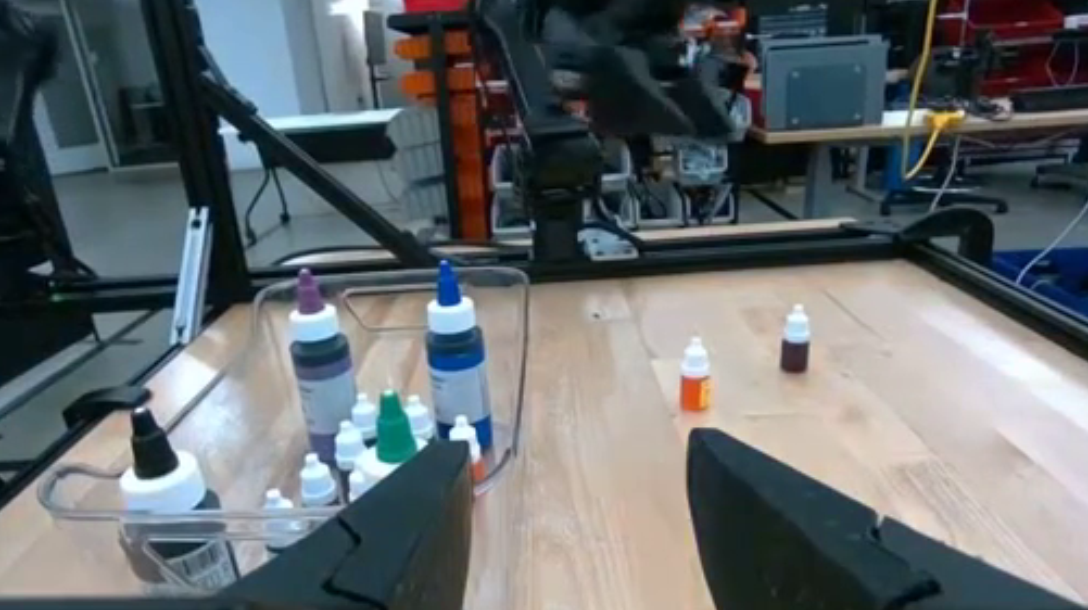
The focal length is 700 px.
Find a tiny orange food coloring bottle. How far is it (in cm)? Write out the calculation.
Pixel: (696, 378)
Edge pixels: (696, 337), (696, 411)
Apparent span = 411 - 337 = 74 px
True span: about 4.9 cm
Distance from the camera = focal length * true span / apparent span = 700 * 4.9 / 74 = 46.4 cm
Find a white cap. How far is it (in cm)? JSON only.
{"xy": [320, 487], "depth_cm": 33.5}
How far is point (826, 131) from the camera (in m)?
1.938
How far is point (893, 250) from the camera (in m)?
0.740
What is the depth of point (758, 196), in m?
2.615
